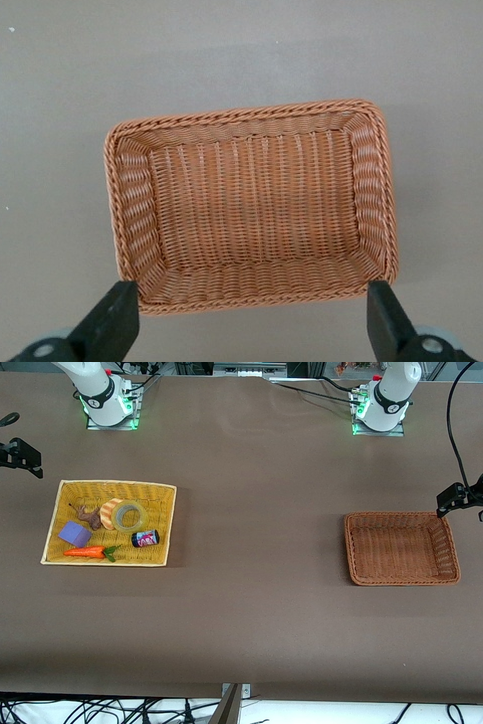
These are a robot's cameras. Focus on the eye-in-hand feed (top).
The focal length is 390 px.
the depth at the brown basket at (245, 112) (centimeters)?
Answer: 46.5 cm
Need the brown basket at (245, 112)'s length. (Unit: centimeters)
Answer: 33.9 cm
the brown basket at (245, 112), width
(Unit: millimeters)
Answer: 238 mm
